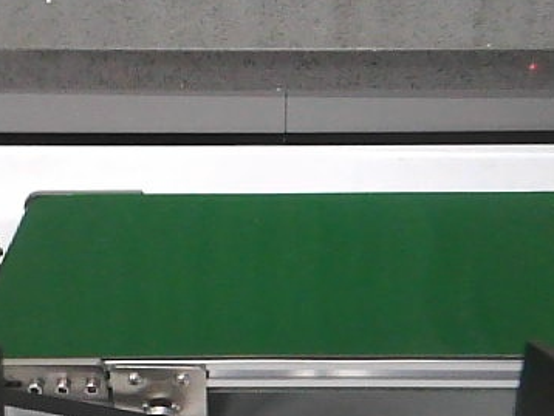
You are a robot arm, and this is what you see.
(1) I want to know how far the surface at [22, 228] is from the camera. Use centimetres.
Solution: 48.3 centimetres
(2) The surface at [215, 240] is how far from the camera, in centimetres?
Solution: 47.1 centimetres
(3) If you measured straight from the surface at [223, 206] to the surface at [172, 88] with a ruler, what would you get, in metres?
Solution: 0.206 metres
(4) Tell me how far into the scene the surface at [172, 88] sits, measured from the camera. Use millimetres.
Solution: 669 millimetres
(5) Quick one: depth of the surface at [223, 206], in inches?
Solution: 19.7 inches
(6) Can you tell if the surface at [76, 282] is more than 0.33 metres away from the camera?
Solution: yes
